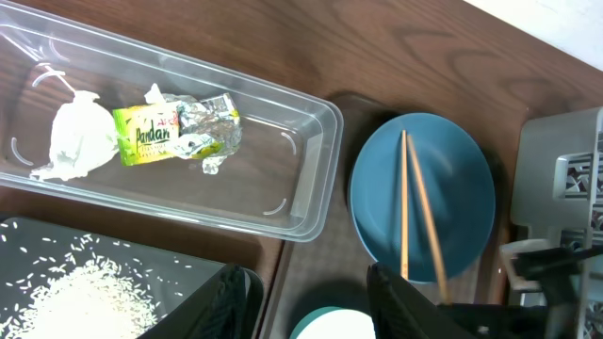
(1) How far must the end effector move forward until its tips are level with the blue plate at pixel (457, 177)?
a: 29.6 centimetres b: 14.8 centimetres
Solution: a
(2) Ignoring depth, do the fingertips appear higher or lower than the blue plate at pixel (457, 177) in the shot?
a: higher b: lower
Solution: b
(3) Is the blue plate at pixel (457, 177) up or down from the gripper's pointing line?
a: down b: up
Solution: a
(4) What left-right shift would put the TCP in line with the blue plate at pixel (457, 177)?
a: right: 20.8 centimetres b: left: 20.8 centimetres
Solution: a
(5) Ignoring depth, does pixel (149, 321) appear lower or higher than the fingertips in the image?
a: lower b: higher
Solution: a
